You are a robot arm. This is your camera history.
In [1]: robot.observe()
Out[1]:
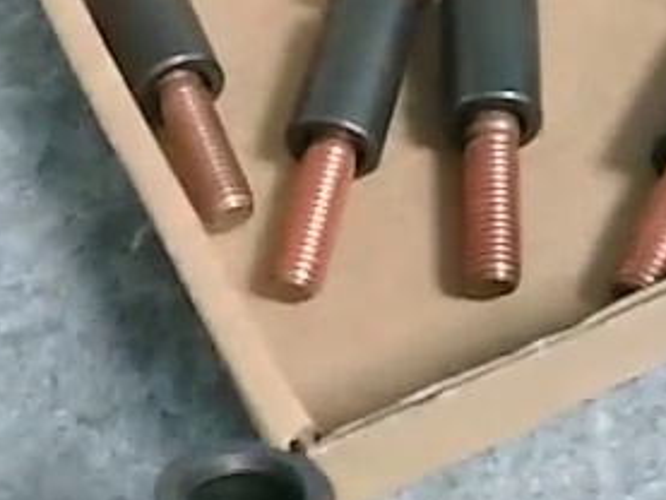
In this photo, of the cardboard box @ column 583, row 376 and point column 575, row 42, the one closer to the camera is the cardboard box @ column 583, row 376.
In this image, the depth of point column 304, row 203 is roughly 18.2 cm.
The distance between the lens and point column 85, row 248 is 19.5 cm.
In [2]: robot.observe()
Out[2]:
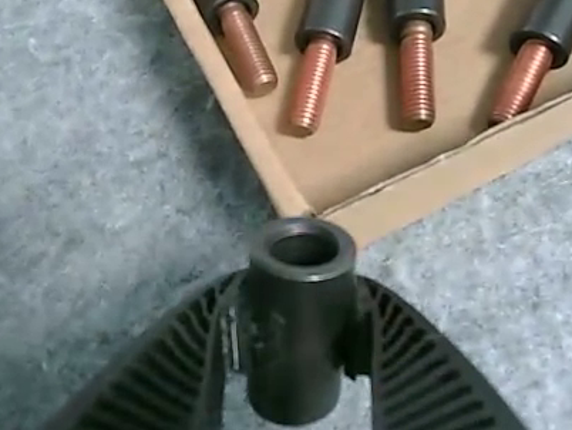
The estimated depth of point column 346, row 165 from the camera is 17.8 cm.
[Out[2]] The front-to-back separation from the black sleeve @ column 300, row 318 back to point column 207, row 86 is 8.6 cm.
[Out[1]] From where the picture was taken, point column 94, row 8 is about 20.4 cm away.
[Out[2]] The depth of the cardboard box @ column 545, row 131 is 15.0 cm.
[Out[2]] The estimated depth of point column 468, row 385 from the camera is 9.5 cm.
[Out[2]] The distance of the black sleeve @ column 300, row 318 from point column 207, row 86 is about 10.7 cm.
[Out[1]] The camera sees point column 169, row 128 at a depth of 19.4 cm.
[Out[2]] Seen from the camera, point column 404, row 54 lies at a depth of 17.7 cm.
